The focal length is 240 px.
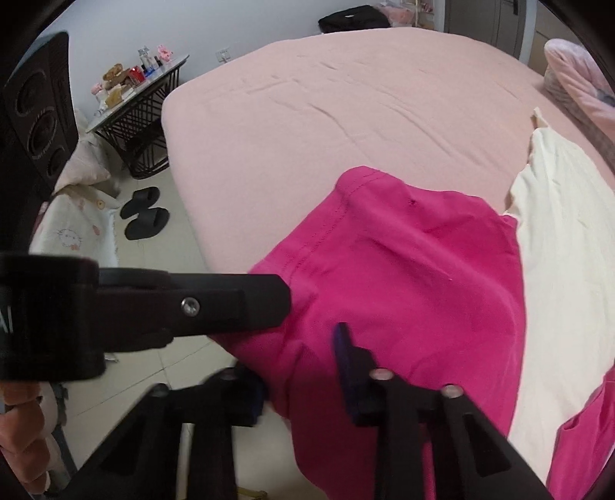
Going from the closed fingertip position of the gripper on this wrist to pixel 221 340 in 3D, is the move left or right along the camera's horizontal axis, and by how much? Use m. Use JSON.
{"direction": "left", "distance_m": 0.039}

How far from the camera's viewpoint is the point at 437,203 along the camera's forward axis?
0.436 ft

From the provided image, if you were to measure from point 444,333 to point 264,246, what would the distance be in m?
0.12

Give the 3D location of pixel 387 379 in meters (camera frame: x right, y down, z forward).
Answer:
(0.029, 0.040, 0.075)

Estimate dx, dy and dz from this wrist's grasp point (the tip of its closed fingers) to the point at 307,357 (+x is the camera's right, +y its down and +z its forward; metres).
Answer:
(-0.001, 0.005, -0.025)

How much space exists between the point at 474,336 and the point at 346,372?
82mm

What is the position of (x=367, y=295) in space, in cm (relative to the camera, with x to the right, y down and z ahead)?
(3.1, 1.4, 12.0)

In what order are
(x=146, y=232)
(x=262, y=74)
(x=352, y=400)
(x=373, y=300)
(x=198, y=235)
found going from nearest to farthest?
(x=352, y=400) < (x=373, y=300) < (x=198, y=235) < (x=262, y=74) < (x=146, y=232)

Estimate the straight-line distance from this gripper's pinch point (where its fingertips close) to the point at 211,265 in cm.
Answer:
8.3

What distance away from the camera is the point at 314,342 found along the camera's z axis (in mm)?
107

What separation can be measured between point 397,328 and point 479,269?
0.07 m

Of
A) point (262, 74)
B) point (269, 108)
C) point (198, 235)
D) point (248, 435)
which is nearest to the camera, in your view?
point (198, 235)

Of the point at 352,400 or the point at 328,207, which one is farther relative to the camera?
the point at 328,207

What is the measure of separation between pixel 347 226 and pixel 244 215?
78mm

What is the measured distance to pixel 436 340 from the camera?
109 mm

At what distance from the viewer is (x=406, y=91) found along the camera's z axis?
22.2 centimetres

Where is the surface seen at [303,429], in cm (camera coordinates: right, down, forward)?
(-0.2, 8.1, 9.9)

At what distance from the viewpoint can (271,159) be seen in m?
0.19

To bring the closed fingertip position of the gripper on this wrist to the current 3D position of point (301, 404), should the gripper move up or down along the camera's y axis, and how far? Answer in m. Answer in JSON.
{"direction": "down", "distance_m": 0.030}

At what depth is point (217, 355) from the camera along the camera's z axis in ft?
1.89

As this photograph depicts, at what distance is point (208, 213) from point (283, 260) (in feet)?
0.29

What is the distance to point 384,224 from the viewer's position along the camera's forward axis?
0.420 feet

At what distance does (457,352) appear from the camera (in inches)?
4.02

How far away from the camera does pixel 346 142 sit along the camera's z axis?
18.7cm

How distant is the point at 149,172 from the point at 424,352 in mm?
1279

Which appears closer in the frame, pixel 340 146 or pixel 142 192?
pixel 340 146

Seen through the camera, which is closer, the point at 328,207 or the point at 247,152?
the point at 328,207
